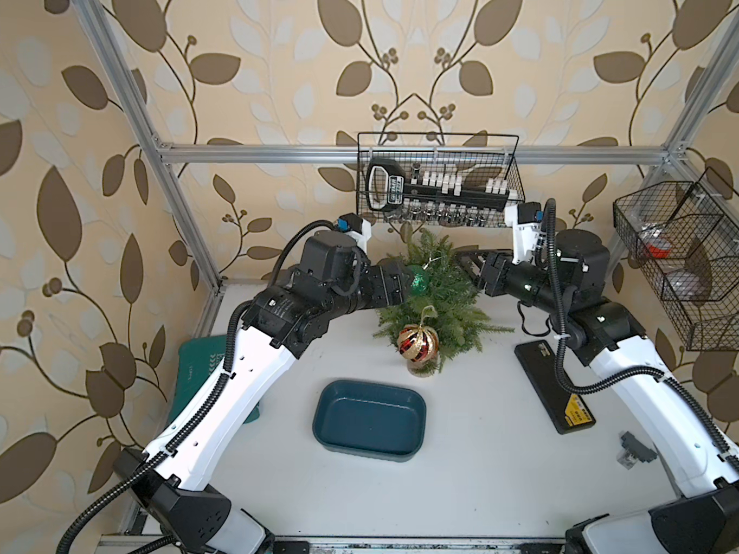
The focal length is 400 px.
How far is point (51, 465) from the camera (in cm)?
66.6
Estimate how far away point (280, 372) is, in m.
0.473
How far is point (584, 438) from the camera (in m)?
0.915
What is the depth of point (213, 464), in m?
0.436
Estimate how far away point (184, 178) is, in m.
1.007
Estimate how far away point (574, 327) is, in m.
0.523
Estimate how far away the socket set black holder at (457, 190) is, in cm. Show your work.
Edges: (403, 190), (511, 190)
Real size ≈ 22.8 cm
Size in the image = 511 − 403 = 108 px
Distance = focal length × real size ÷ size in the image = 400 × 22.8 ÷ 108 = 84.4 cm
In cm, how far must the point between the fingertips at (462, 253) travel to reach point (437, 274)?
8.1
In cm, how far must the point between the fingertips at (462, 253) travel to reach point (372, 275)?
18.9
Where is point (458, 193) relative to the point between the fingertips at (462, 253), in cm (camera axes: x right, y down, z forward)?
2.1, -15.3, 14.6
